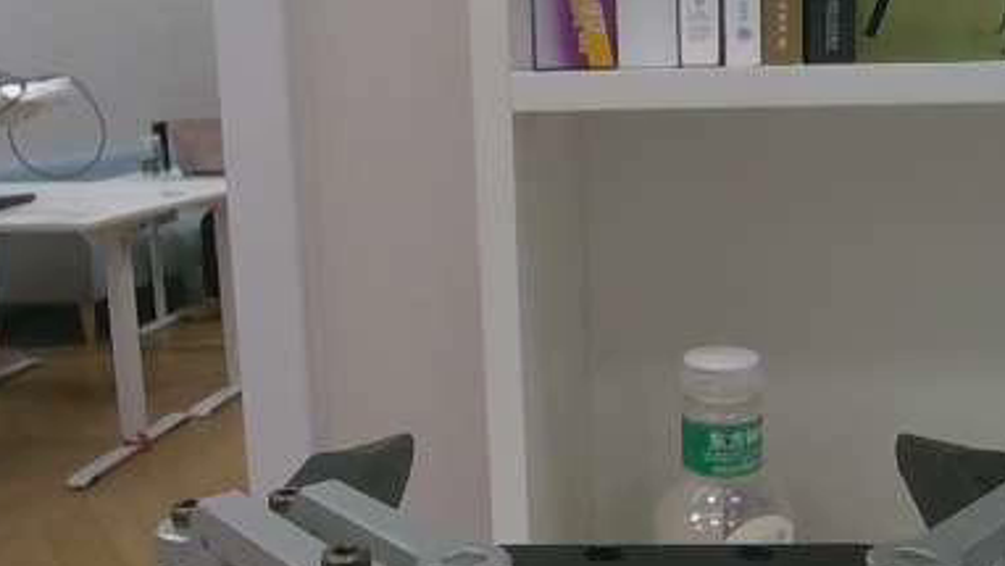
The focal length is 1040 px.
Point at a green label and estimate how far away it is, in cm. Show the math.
Location: (724, 451)
Endpoints: (682, 448), (761, 448)
Apparent size = 761 - 682 = 79 px
Real size ≈ 3.8 cm
Depth = focal length · real size / apparent size = 1040 · 3.8 / 79 = 50.0 cm
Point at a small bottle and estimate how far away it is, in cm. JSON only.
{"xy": [953, 11], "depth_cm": 55.4}
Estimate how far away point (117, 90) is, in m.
5.052
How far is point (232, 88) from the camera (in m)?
0.734
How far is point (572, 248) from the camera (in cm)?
66.3
